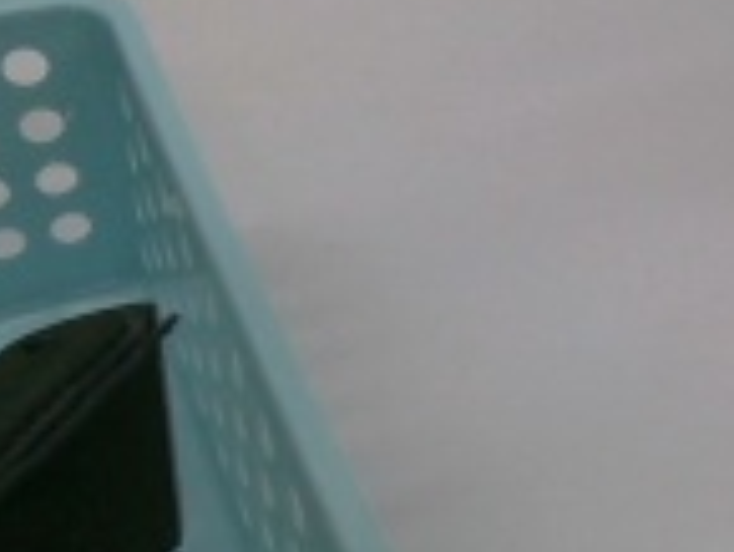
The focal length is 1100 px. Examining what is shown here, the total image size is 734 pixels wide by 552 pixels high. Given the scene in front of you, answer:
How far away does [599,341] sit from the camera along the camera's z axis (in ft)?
0.933

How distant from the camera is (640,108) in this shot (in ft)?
1.137

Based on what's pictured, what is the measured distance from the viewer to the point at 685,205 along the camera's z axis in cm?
31.8

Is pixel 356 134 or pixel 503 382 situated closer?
pixel 503 382

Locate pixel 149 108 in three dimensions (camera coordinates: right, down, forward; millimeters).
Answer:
(-41, -32, 220)

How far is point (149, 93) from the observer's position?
0.725 ft

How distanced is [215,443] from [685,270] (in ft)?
0.459

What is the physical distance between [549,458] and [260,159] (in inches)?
5.00

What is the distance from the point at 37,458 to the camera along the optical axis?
72mm

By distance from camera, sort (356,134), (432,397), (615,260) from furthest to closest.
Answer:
(356,134), (615,260), (432,397)

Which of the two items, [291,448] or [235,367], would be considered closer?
[291,448]

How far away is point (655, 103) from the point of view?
1.142 ft

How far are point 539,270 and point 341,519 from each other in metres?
0.154

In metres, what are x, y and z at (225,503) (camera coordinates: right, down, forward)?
(-0.030, 0.050, 0.249)

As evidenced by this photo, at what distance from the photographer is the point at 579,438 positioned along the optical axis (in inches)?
10.42

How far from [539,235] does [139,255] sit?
107 millimetres

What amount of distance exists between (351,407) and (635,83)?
157 mm

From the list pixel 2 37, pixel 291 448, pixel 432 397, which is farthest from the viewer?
pixel 432 397

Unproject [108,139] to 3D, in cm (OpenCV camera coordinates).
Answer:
(-5.7, -3.1, 26.2)

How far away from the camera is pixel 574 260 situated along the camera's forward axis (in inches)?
11.95

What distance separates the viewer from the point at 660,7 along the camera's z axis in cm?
38.3

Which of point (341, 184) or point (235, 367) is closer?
point (235, 367)

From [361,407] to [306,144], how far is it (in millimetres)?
96
